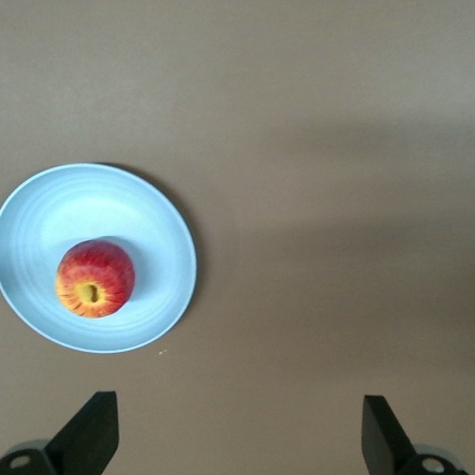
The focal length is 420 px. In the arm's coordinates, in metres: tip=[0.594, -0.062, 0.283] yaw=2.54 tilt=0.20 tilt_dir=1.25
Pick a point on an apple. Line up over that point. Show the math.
Apple: pixel (95, 272)
Where the gripper would land: (241, 245)
Offset right in the image ≈ -0.131 m
Offset up in the image ≈ -0.006 m
Image right, in the arm's axes = (cos(yaw), sin(yaw)) = (cos(2.54), sin(2.54)) = (-0.824, 0.566)
Image up, in the arm's axes = (-sin(yaw), cos(yaw)) = (-0.566, -0.824)
Move = offset right × image right + offset up × image up = -0.131 × (-0.824, 0.566) + (-0.006) × (-0.566, -0.824) = (0.111, -0.069) m
Target = tip + move = (0.594, -0.062) + (0.111, -0.069) = (0.705, -0.131) m
Distance to move = √(0.111² + (-0.069)²) = 0.131 m
Lined up before the move (within 0.02 m)? 0.131 ≥ 0.02, so no
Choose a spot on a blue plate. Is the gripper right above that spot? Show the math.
Blue plate: pixel (72, 204)
Where the gripper would land: (241, 245)
Offset right in the image ≈ -0.165 m
Offset up in the image ≈ 0.049 m
Image right, in the arm's axes = (cos(yaw), sin(yaw)) = (cos(2.54), sin(2.54)) = (-0.824, 0.566)
Image up, in the arm's axes = (-sin(yaw), cos(yaw)) = (-0.566, -0.824)
Move = offset right × image right + offset up × image up = -0.165 × (-0.824, 0.566) + 0.049 × (-0.566, -0.824) = (0.108, -0.134) m
Target = tip + move = (0.594, -0.062) + (0.108, -0.134) = (0.702, -0.196) m
Distance to move = √(0.108² + (-0.134)²) = 0.172 m
Lined up (within 0.02 m)? 0.172 ≥ 0.02, so no
